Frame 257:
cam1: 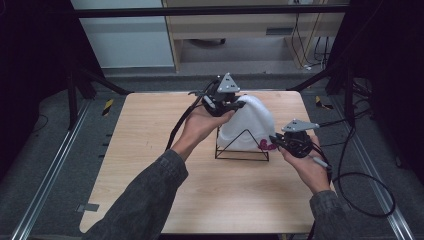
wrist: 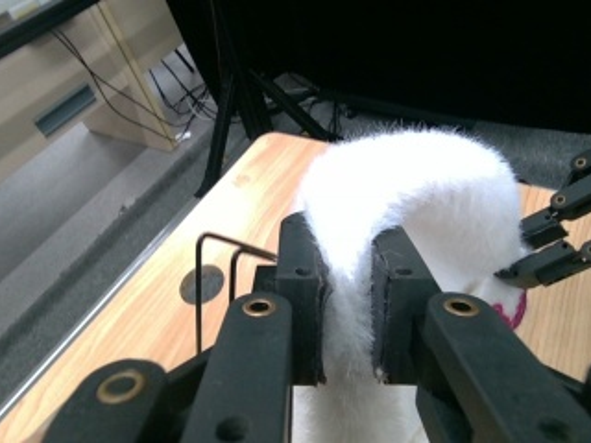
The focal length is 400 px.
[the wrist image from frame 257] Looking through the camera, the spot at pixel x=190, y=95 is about 6.1 feet away.
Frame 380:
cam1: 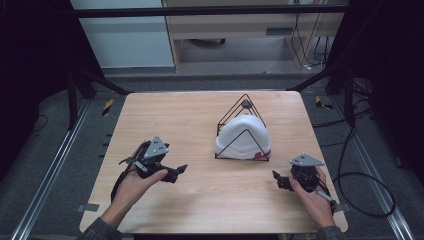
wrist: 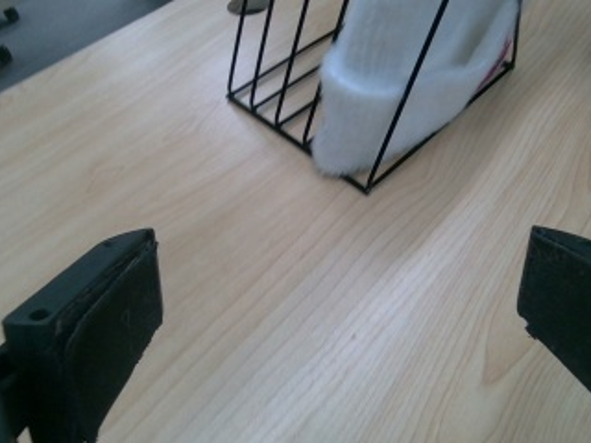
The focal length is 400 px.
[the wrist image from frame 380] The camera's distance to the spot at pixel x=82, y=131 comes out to 1.1 feet.
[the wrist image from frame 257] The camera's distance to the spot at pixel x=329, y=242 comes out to 0.3 feet.
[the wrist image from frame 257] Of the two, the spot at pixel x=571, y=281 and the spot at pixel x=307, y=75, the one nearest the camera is the spot at pixel x=571, y=281.
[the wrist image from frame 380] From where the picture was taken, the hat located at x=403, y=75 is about 0.8 feet away.
